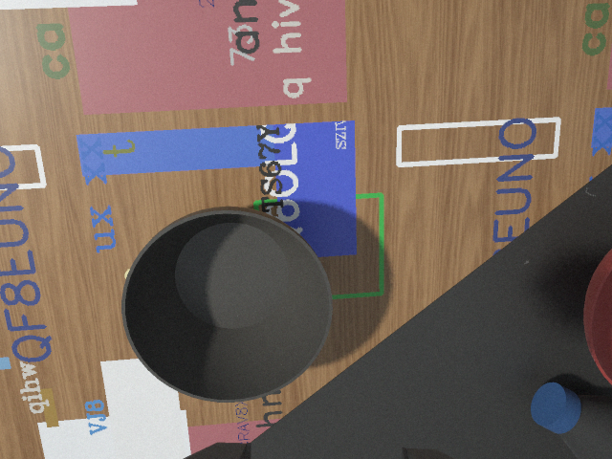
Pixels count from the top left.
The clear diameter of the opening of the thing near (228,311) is 0.108 m.
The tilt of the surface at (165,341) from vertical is 21°.
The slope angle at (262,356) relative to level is 66°.
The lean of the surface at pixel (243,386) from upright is 9°.
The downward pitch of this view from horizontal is 73°.
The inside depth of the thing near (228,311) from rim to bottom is 0.050 m.
